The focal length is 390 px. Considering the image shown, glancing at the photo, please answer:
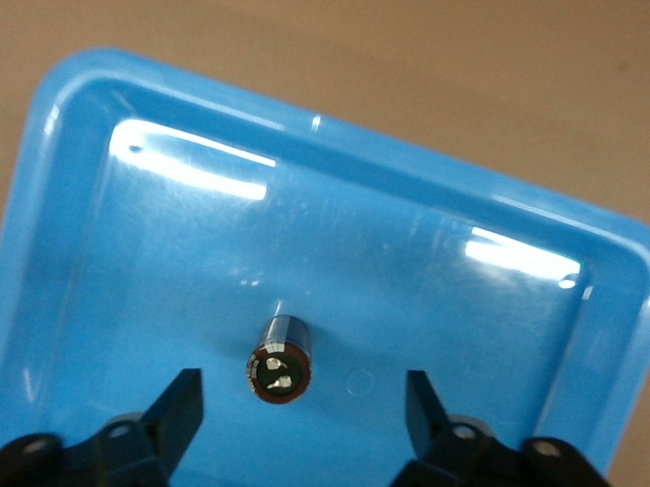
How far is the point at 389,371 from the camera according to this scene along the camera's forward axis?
9.16 inches

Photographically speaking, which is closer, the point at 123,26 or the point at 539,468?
the point at 539,468

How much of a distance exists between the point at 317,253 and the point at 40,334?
6.21 inches

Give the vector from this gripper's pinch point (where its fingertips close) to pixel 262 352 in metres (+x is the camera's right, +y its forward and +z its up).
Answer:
(-0.020, 0.016, 0.014)

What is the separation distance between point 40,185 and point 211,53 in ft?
0.362

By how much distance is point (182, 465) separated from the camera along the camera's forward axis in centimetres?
23.3

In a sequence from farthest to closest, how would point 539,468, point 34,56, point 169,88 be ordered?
point 34,56
point 169,88
point 539,468

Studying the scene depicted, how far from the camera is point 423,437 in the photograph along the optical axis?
12.4cm

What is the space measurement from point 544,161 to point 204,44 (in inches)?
7.99

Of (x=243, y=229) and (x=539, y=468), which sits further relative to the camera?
(x=243, y=229)

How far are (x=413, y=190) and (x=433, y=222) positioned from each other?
27mm

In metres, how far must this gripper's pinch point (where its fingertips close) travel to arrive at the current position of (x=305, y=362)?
0.020

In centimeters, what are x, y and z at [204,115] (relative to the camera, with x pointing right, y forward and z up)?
(-6.1, 19.3, 6.6)

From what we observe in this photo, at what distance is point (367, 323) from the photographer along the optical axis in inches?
9.02

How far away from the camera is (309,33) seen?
8.44 inches

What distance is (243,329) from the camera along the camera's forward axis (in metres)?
0.227

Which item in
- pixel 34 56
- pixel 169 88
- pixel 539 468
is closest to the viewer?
pixel 539 468

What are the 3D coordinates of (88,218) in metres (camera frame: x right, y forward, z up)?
(-0.132, 0.215, 0.016)

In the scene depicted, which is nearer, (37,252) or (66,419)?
(37,252)

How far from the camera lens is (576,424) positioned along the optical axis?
0.220 metres

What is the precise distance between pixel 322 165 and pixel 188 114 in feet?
0.237

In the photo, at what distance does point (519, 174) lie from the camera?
0.227 metres

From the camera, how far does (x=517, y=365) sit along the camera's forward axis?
0.236 meters

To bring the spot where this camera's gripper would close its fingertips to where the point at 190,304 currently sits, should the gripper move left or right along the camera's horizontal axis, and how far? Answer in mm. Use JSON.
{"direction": "left", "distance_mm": 68}

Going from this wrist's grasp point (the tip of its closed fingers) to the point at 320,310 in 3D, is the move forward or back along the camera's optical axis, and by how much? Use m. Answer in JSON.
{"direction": "forward", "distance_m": 0.063}

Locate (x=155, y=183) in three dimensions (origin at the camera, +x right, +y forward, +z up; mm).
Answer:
(-95, 216, 36)

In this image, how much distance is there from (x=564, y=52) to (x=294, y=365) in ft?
0.744
